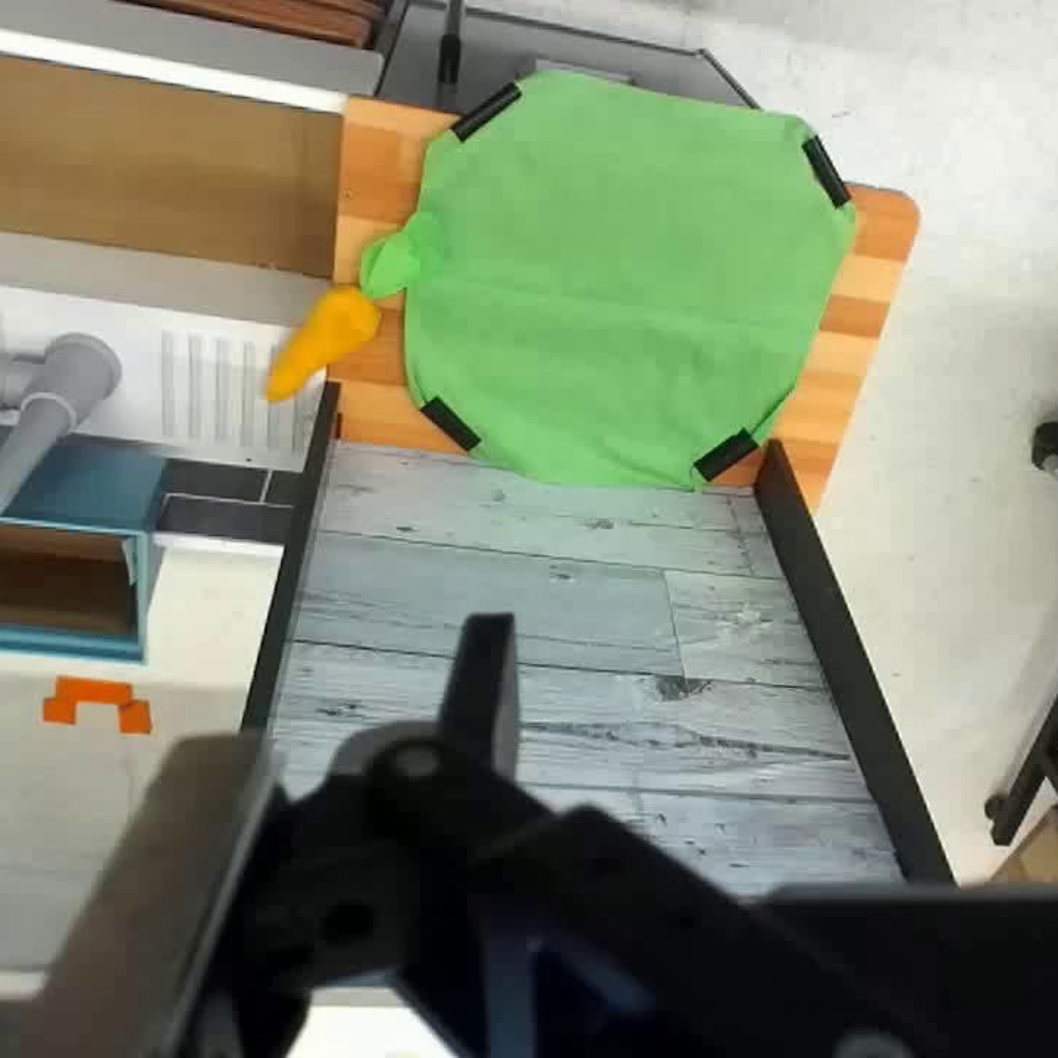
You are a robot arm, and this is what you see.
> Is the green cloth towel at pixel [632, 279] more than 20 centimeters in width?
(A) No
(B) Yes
(B) Yes
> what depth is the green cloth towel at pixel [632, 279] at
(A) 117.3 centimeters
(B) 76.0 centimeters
(B) 76.0 centimeters
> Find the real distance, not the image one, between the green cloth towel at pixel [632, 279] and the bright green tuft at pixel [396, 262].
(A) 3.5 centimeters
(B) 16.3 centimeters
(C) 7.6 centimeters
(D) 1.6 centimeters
(B) 16.3 centimeters
